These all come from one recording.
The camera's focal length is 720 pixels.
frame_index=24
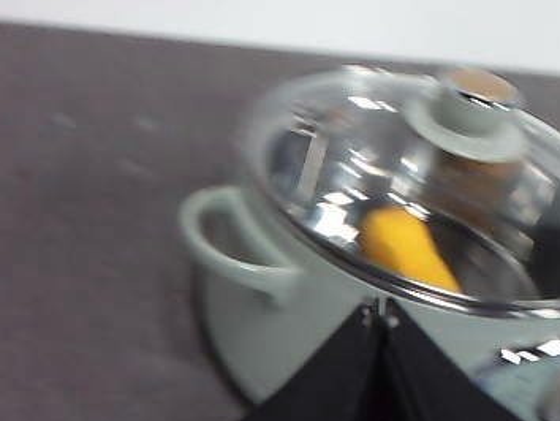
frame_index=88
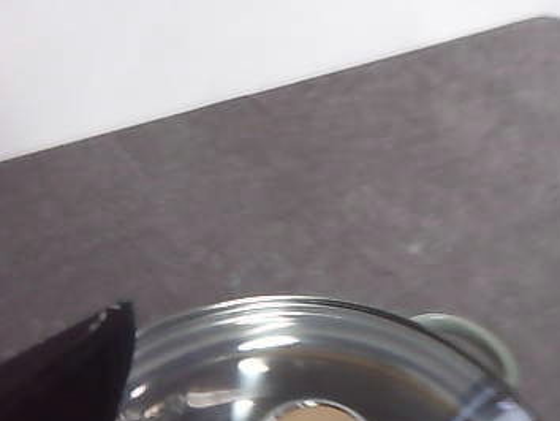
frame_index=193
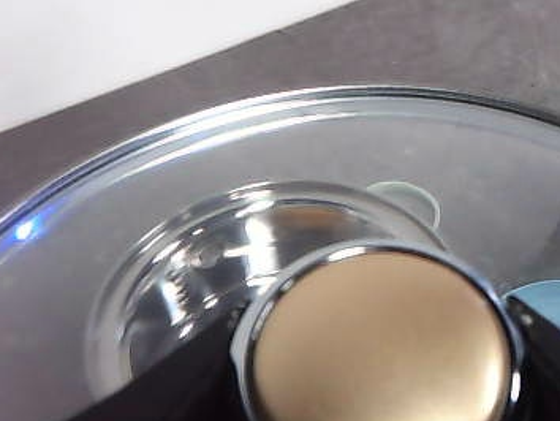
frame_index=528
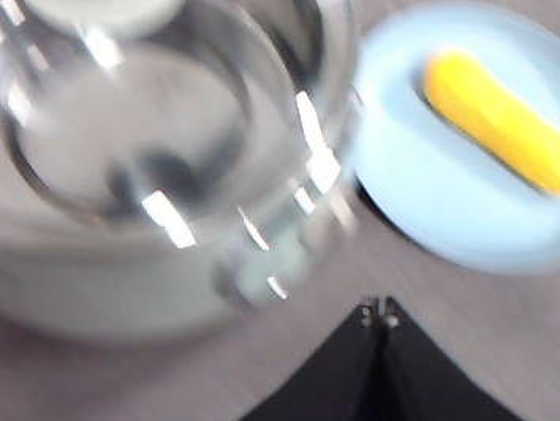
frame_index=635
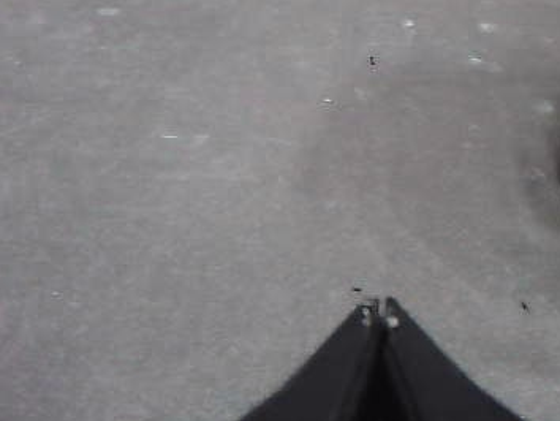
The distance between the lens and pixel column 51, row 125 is 0.425 metres.
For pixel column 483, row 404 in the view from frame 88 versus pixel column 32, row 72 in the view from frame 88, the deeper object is pixel column 32, row 72 in the view from frame 88.
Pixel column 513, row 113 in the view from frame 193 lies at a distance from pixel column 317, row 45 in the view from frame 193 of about 0.718 metres.
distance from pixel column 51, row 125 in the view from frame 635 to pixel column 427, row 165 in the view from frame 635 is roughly 0.212 metres
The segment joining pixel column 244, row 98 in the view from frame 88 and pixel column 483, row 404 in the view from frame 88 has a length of 0.506 metres.
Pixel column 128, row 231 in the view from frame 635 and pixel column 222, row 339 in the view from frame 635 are 0.083 metres apart.
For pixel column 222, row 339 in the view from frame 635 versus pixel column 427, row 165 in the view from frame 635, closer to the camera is pixel column 222, row 339 in the view from frame 635.
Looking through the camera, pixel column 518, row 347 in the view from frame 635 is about 0.276 metres away.
